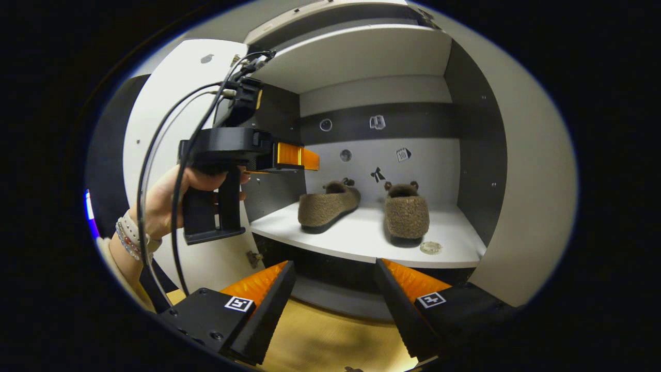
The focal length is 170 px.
larger camera distance the spot at pixel (x=443, y=111) or the spot at pixel (x=276, y=99): The spot at pixel (x=276, y=99)
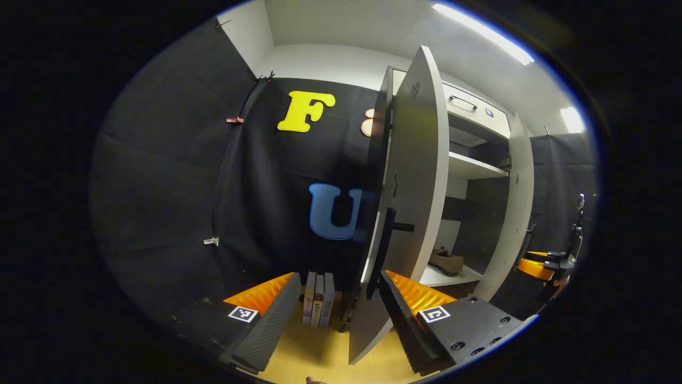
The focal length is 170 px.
larger camera distance the spot at pixel (x=451, y=249) or the spot at pixel (x=367, y=234): The spot at pixel (x=451, y=249)
